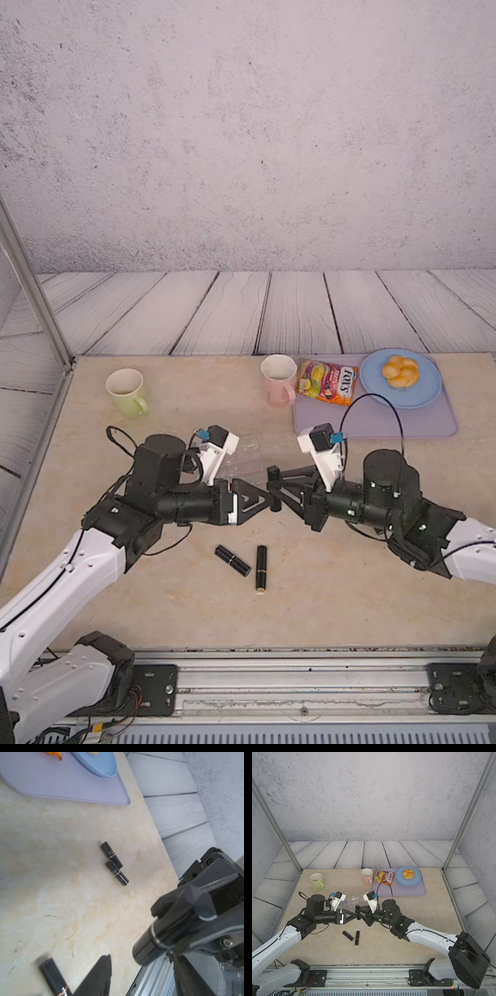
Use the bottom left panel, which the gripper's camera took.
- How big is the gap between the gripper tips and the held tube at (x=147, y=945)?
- The held tube at (x=147, y=945) is located 1.0 centimetres from the end effector's fingertips.
